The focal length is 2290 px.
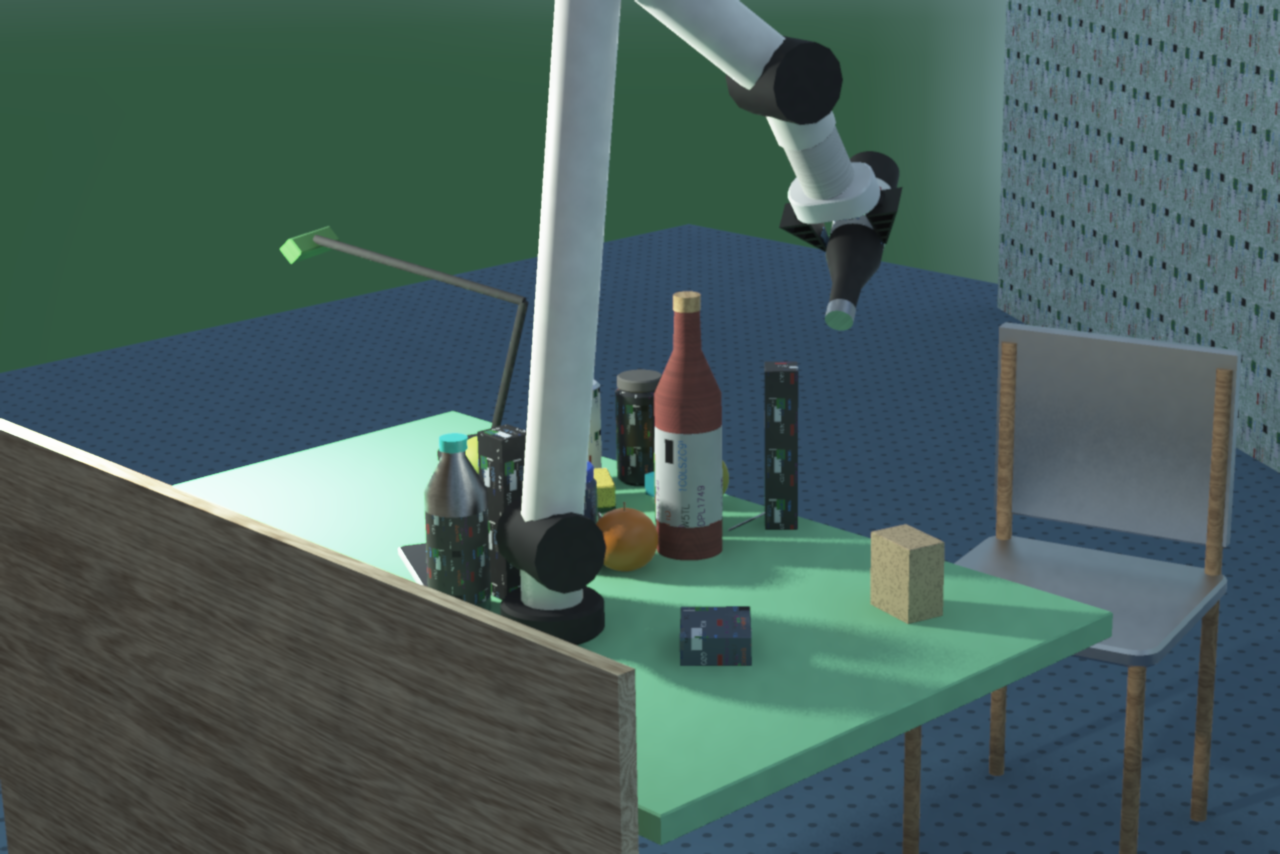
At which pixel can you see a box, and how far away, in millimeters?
[907, 573], 2387 millimeters

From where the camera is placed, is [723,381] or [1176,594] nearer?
[1176,594]

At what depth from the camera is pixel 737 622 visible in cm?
233.0

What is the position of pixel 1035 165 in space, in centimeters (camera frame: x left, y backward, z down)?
(-124.5, -720.5, -82.3)

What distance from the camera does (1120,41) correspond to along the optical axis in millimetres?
6550

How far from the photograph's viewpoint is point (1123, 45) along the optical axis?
6.534 m

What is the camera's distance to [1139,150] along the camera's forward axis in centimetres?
649.3

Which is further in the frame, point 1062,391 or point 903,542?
point 1062,391

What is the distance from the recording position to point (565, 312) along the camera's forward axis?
7.496ft

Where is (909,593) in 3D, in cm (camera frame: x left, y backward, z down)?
(-28.2, -239.2, 17.4)

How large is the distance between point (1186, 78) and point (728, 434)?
61.71 inches

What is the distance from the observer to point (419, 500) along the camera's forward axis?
2.819 meters

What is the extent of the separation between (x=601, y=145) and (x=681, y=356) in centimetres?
36.7

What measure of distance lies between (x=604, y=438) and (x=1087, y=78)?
1852 mm

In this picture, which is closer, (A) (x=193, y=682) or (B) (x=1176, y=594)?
(A) (x=193, y=682)

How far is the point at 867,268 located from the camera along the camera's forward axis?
243.5 centimetres

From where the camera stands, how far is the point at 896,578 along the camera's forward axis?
2406mm

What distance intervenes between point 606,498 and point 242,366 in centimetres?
446.1
